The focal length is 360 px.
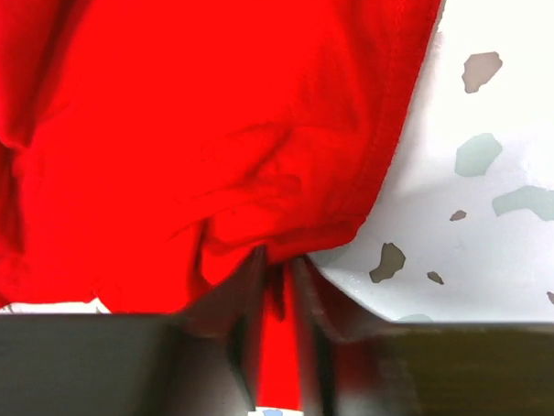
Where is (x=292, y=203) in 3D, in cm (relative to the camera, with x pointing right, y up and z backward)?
(0.6, 0.2, -13.9)

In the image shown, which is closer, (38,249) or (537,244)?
(537,244)

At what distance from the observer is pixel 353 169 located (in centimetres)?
12.2

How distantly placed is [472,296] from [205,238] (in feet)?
0.38

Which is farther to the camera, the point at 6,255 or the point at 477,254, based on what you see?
the point at 6,255

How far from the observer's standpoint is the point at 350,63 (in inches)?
4.25

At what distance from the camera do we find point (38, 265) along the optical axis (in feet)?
0.93

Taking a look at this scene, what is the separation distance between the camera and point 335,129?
120 mm

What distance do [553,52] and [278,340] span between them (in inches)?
6.04

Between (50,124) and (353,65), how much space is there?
176mm

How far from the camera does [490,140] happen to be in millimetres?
101

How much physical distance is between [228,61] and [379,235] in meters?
0.08

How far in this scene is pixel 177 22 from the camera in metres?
0.14

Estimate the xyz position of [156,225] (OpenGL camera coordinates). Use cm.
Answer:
(-6.2, -0.9, -18.5)

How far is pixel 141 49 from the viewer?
0.15 meters

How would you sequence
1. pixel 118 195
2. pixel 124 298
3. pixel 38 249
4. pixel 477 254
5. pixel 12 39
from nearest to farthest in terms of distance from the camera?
pixel 477 254 < pixel 12 39 < pixel 118 195 < pixel 124 298 < pixel 38 249

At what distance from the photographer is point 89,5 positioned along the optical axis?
15.3 centimetres

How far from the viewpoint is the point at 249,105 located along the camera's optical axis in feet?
0.43

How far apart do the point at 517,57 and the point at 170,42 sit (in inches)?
4.63

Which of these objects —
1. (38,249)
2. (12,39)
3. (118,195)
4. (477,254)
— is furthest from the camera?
(38,249)

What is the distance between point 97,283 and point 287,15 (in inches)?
8.64

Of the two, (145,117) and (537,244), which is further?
(145,117)

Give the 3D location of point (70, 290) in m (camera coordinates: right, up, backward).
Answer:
(-0.158, -0.063, -0.276)
